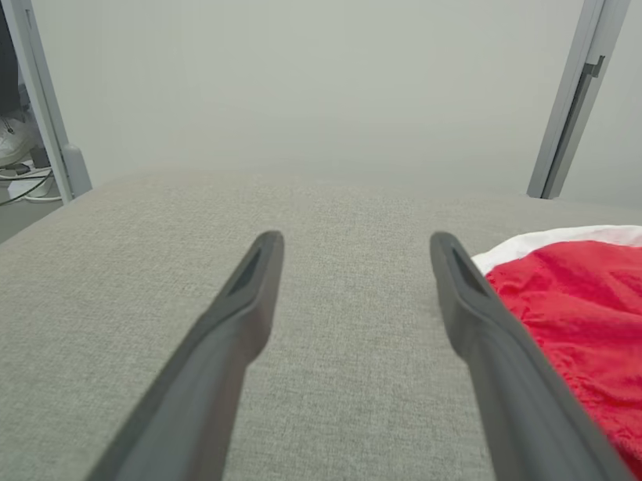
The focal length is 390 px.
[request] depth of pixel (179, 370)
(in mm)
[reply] 71
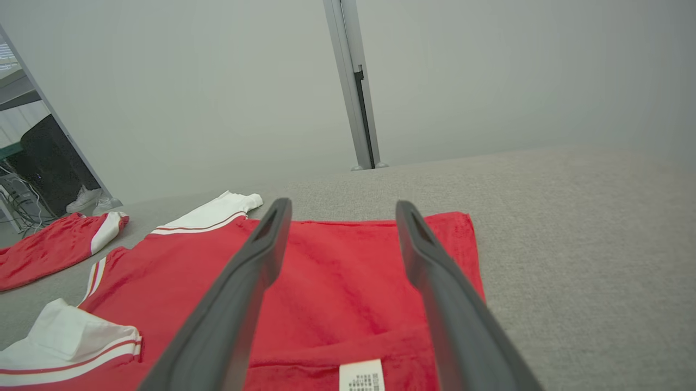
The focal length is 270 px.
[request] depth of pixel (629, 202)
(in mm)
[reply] 251
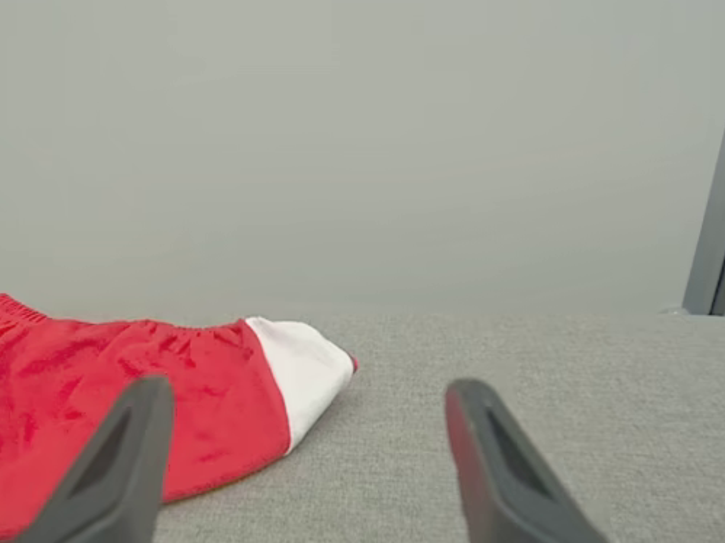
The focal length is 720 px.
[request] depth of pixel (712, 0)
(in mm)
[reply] 643
